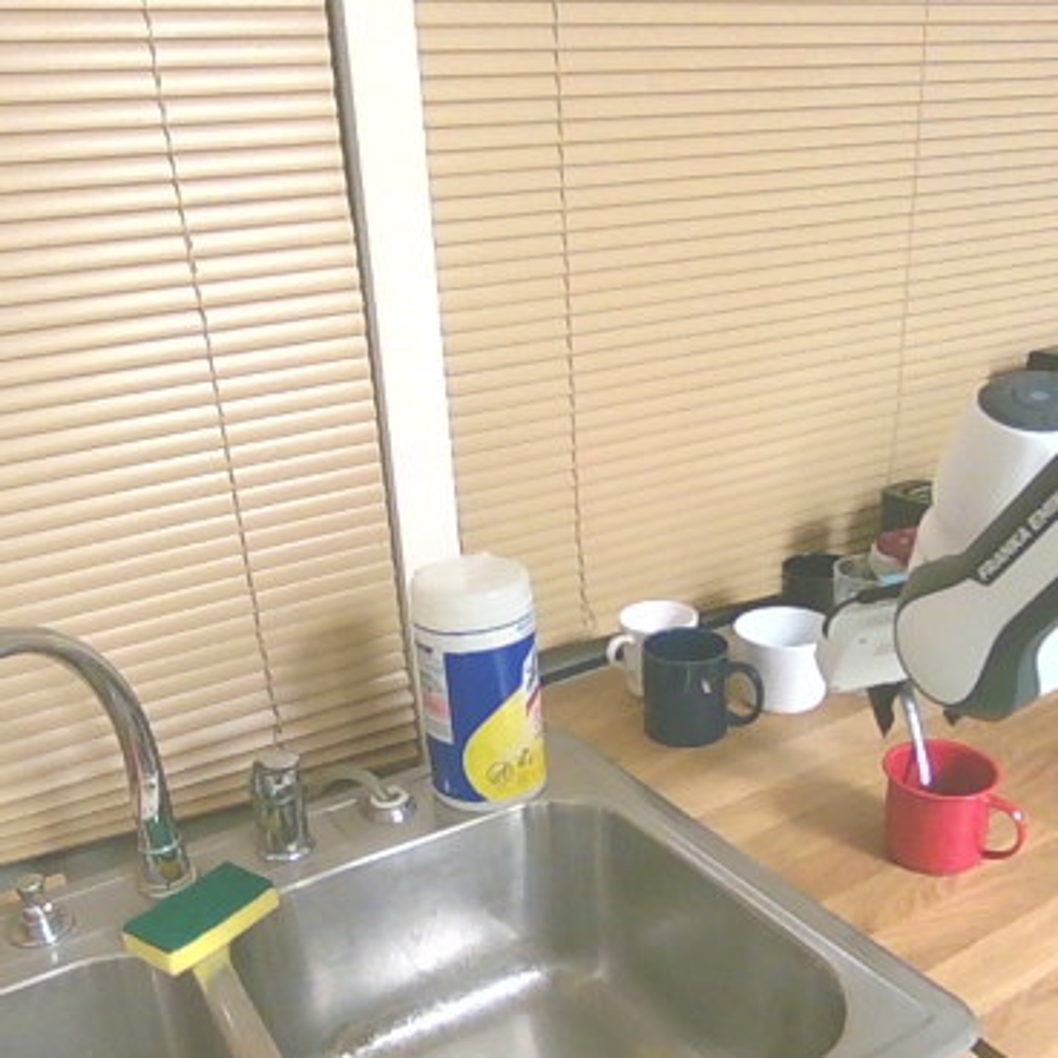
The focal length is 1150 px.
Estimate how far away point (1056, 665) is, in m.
0.625
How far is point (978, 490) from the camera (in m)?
0.697
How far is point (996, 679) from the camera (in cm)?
62.6
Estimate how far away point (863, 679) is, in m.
0.849
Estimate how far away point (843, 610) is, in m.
0.805
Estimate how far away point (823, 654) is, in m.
0.848
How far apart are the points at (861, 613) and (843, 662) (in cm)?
4.0
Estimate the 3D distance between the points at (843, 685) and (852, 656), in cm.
3.5
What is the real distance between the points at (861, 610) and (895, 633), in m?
0.030
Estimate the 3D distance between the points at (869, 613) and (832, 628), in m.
0.027
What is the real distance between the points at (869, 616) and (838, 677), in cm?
5.6
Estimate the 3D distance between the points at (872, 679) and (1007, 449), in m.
0.231
